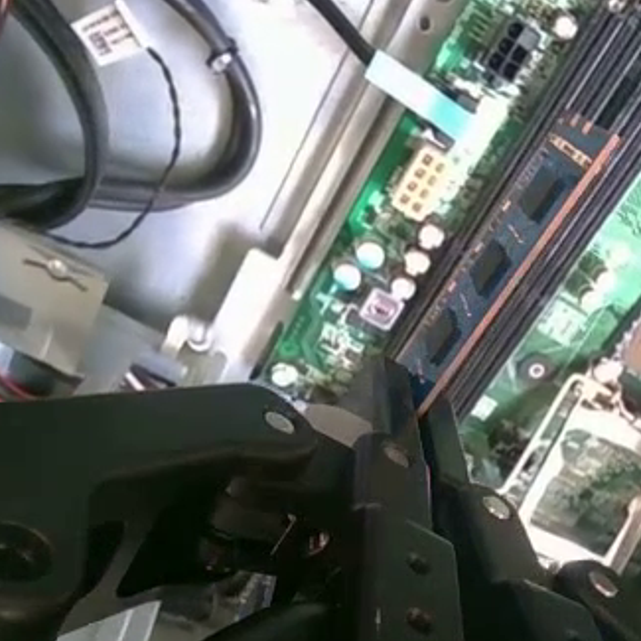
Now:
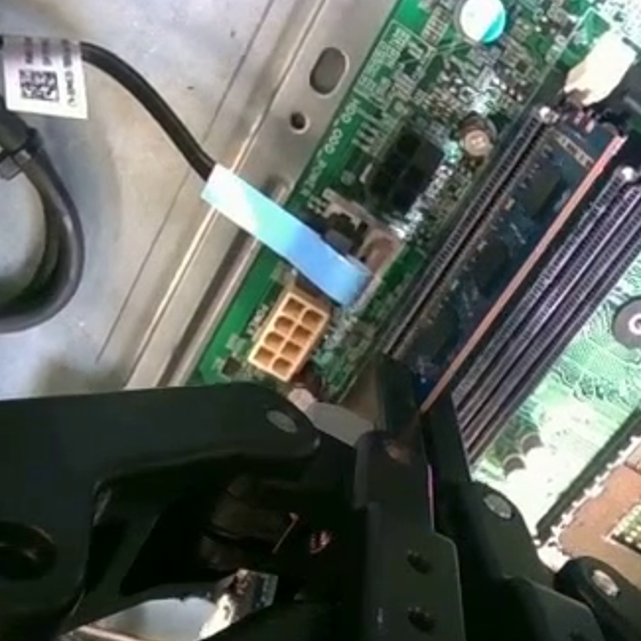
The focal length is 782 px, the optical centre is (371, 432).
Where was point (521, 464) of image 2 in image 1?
[592, 290]
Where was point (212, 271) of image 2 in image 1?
[357, 143]
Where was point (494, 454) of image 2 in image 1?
[569, 288]
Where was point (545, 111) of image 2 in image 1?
[613, 2]
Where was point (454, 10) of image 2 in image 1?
out of view
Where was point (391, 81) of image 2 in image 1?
out of view
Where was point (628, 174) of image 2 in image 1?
out of view
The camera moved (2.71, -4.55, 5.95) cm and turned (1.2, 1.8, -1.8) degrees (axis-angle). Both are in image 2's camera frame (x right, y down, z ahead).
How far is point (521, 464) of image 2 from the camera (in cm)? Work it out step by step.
Same point in image 1: (592, 290)
Lens distortion: small
Without the rotation = (592, 290) rotated by (-1.2, -1.8, 1.8) degrees = (569, 315)
Parallax in y = 315 − 464 = -149 px
Pixels from centre = 315 − 432 = -117 px
Depth = (focal length × move down − pixels from centre × move ahead) / parallax = (782 × (-4.55) − (-117) × 5.95) / (-149) = (-3558.1 − (-696.15)) / (-149) = -2861.95 / (-149) = 19.2 cm
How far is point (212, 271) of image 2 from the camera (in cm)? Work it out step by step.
Same point in image 1: (357, 143)
Lens distortion: small
Without the rotation = (357, 143) rotated by (-1.2, -1.8, 1.8) degrees = (341, 161)
Parallax in x = 341 − 212 = 129 px
Pixels from centre = 341 − 371 = -30 px
Depth = (focal length × move right − pixels from centre × move ahead) / parallax = (782 × 2.71 − (-30) × 5.95) / 129 = (2119.22 − (-178.5)) / 129 = 2297.72 / 129 = 17.8 cm
